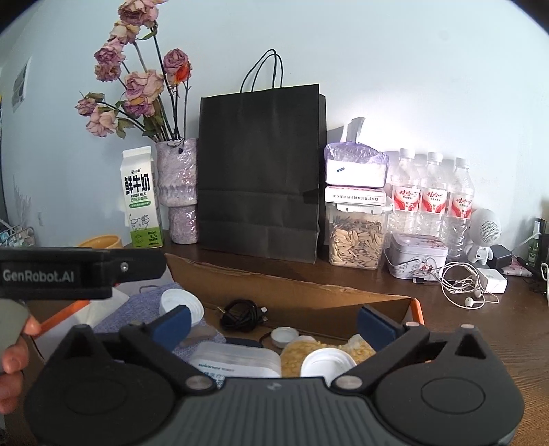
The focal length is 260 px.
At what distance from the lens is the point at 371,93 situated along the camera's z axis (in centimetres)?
43.1

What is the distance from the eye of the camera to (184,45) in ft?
1.619

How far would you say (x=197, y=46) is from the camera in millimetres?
488

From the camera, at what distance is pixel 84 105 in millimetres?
433

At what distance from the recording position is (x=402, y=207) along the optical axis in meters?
0.449

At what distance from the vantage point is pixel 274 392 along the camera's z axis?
5.2 cm

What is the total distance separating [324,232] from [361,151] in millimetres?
164

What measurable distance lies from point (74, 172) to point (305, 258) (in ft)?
3.352

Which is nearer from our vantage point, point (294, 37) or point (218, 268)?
point (218, 268)

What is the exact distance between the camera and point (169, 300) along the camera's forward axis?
210 millimetres

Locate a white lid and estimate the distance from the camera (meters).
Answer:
[327,364], 0.160 meters

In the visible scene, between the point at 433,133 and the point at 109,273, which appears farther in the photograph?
the point at 433,133

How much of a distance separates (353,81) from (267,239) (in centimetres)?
38.1

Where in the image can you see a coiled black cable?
(243, 314)

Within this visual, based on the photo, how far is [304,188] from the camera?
0.438 metres

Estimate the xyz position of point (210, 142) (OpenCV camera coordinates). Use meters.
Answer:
(-0.131, -0.211, 0.472)

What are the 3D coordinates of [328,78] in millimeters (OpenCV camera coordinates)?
(112, -357, 446)

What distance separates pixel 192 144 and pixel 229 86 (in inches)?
6.91

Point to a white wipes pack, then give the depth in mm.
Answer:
[237,364], 151 mm
